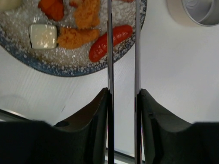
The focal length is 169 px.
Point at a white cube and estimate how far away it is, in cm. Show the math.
Position in the image: (43, 36)
Edge pixels: (43, 23), (43, 49)
Size in pixels = 49 − 23 = 26 px
Actual size ≈ 4.2 cm
Distance = focal length × actual size ÷ size in pixels = 169 × 4.2 ÷ 26 = 27.3 cm
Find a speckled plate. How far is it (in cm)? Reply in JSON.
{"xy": [46, 68], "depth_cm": 29.8}
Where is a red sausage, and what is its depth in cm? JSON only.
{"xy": [100, 48], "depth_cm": 29.4}
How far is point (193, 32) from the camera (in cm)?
36.4
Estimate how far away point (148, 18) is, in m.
0.336
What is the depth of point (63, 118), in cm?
34.0
